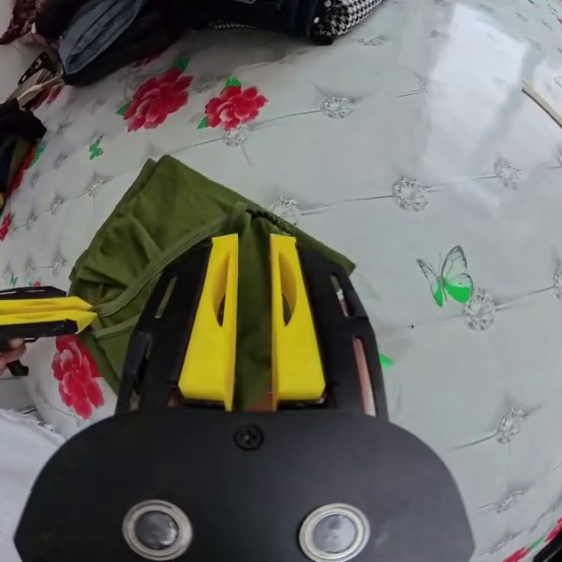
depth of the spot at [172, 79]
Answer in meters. 0.323 meters
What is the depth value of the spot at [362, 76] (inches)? 9.7 inches
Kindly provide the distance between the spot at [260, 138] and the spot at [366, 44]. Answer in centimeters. 23.4 centimeters
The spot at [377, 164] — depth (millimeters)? 232 millimeters
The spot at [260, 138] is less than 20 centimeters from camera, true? no
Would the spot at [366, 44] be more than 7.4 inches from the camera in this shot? yes
